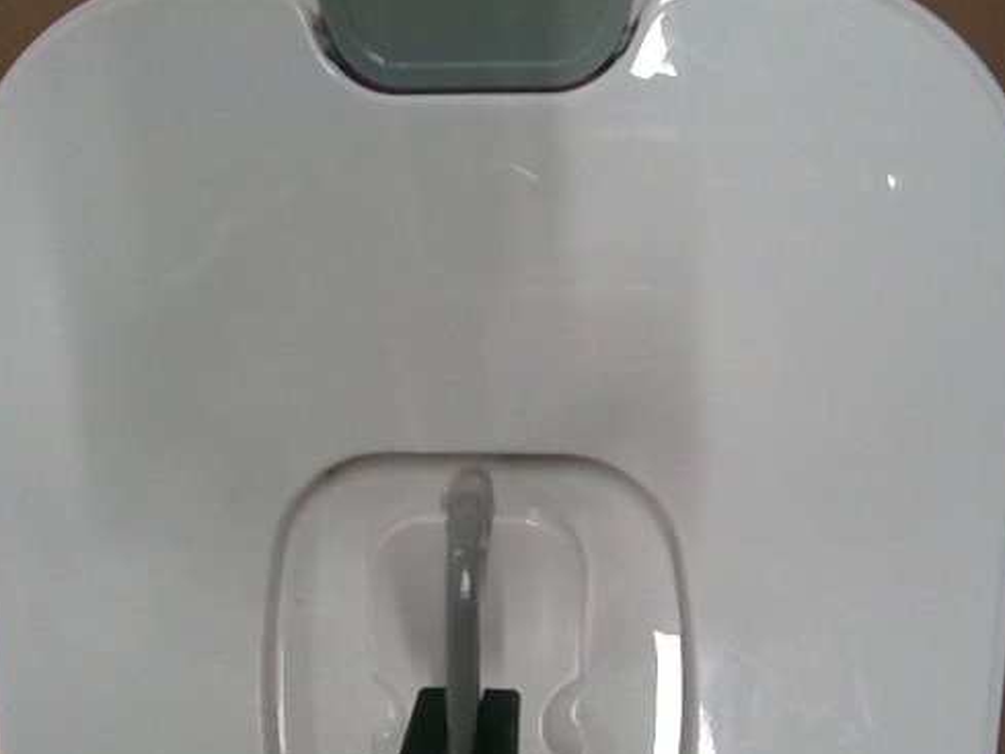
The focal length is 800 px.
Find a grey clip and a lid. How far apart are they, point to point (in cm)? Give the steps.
Grey clip: pixel (469, 23), depth ≈ 14.8 cm
Lid: pixel (161, 372), depth ≈ 16.3 cm
Difference in the image plane ≈ 9.0 cm
Depth difference = 16.3 − 14.8 = 1.5 cm
Distance = √(difference in the image plane² + depth difference²) = √(9.0² + 1.5²) = 9.1 cm
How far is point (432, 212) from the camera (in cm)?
15.5
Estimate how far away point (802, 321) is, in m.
0.156
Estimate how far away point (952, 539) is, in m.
0.160
